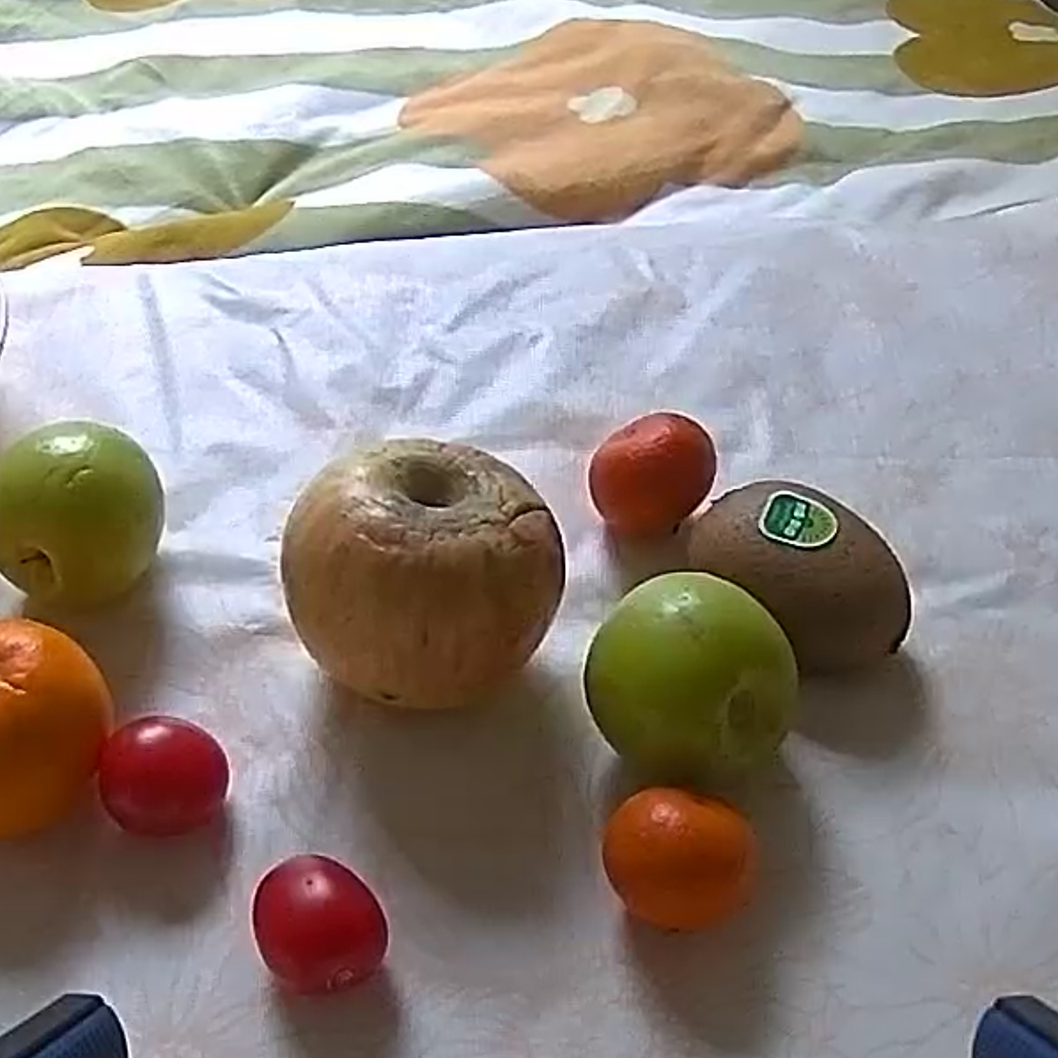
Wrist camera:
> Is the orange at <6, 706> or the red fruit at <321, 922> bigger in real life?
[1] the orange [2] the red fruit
1
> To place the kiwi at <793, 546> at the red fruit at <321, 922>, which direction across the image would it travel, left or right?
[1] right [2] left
2
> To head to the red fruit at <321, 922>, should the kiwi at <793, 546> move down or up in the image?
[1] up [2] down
2
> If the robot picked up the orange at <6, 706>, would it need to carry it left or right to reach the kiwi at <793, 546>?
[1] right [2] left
1
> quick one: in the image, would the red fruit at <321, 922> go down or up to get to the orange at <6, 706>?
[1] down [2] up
2
